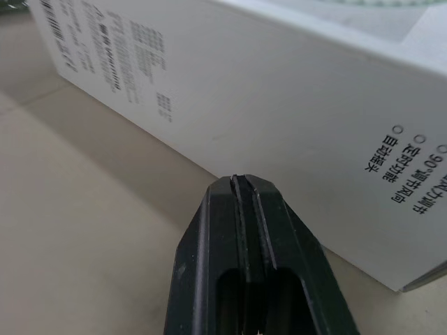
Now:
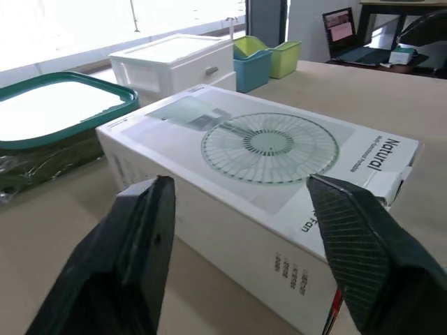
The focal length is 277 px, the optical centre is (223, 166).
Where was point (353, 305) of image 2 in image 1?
on the gripper
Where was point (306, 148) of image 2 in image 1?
out of view
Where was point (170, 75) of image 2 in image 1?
out of view
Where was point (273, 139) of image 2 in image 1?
out of view
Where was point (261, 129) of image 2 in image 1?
out of view
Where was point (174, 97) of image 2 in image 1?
out of view
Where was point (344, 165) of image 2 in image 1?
out of view
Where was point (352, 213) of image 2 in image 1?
on the gripper
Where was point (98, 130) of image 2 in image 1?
out of view
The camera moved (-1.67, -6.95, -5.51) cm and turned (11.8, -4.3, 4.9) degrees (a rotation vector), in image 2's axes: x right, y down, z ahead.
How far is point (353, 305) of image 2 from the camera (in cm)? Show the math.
In image 1: it moves with the camera, so can't triangulate
Estimated depth ≈ 7.2 cm
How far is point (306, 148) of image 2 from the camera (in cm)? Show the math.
In image 1: out of view, so can't triangulate
Estimated depth ≈ 21.2 cm
